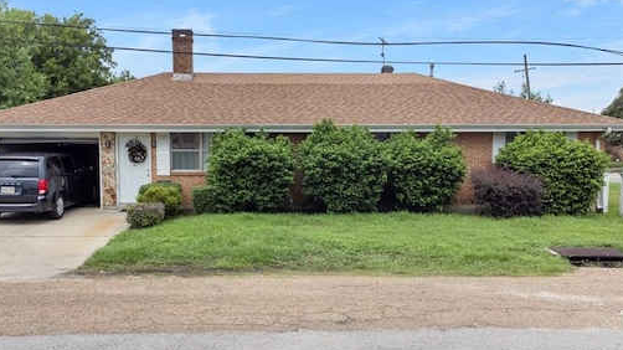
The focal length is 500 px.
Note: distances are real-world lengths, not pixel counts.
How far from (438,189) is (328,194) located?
295cm

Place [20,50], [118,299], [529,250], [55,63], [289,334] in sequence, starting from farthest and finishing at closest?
[55,63] → [20,50] → [529,250] → [118,299] → [289,334]

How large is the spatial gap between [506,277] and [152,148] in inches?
414

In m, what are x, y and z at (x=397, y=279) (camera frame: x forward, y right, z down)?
(7.08, 1.21, 1.48)

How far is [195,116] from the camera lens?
14793 mm

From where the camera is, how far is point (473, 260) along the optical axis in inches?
325

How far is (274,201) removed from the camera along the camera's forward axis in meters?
13.3

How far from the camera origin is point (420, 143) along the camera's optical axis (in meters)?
13.7

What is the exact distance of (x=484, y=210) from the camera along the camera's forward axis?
13.5 meters

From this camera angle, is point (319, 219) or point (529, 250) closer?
point (529, 250)

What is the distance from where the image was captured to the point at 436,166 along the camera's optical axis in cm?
1347

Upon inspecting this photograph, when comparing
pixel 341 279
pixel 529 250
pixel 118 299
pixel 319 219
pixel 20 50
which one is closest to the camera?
pixel 118 299

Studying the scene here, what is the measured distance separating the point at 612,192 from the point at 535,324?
1872 centimetres

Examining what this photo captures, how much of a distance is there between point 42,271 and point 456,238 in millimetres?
7327

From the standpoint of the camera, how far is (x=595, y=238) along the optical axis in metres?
10.1

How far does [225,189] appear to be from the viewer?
12.9 m

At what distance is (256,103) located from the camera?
16.4 meters

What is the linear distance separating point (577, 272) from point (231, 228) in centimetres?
624

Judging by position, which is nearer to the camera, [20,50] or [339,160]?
[339,160]

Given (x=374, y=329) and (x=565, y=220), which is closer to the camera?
(x=374, y=329)

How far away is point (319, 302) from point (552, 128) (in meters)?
12.1

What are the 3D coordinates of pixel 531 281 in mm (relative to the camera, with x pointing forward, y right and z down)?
(7190, 3095, 1499)

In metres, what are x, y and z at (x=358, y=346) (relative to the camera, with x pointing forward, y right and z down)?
(4.47, 0.41, 1.54)
